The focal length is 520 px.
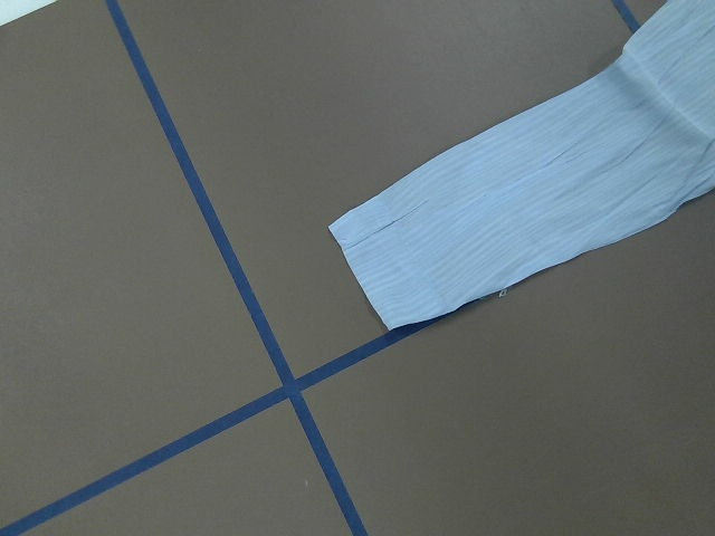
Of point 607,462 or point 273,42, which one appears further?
point 273,42

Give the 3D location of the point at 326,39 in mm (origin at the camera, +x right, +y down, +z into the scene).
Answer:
(-27, -202, 453)

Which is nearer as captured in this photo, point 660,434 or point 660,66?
point 660,434

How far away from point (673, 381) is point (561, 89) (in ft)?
0.83

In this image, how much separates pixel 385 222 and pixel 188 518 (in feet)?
0.89

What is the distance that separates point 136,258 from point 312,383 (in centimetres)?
17.5

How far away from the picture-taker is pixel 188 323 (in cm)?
41.3

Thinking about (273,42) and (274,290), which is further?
(273,42)

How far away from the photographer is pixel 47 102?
0.45 meters

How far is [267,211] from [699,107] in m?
0.37

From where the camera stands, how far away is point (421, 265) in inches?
16.35

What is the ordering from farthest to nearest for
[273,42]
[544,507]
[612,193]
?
1. [273,42]
2. [612,193]
3. [544,507]

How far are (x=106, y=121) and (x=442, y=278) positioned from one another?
0.31 meters

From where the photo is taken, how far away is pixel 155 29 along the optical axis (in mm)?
457

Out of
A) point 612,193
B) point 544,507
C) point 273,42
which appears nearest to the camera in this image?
point 544,507

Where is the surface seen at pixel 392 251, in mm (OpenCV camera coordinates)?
(28, -16, 418)

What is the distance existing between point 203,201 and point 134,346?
12.9cm

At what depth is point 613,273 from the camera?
16.33 inches

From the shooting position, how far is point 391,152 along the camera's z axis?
0.43 meters

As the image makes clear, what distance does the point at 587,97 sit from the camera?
43.9 centimetres

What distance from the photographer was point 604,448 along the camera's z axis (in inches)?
15.46

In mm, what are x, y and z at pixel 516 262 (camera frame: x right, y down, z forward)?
(127, -6, 415)

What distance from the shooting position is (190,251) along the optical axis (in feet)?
1.39
